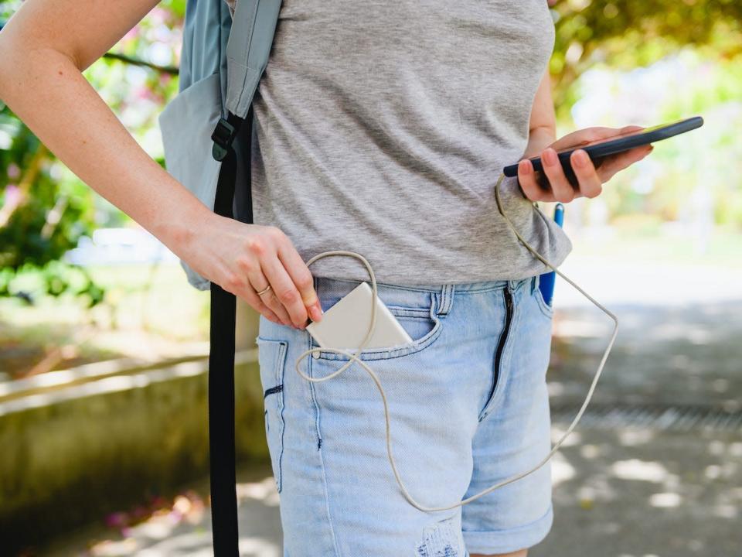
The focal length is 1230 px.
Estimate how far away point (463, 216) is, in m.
1.093
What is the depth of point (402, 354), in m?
1.065
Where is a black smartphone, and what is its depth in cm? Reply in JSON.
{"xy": [615, 145], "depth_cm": 103.9}
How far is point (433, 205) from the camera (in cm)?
107.8
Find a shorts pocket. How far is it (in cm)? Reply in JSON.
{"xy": [273, 398], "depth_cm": 109.4}
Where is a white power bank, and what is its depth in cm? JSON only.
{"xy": [357, 323], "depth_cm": 105.6}
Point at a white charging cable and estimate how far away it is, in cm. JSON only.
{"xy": [382, 390], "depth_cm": 104.7}
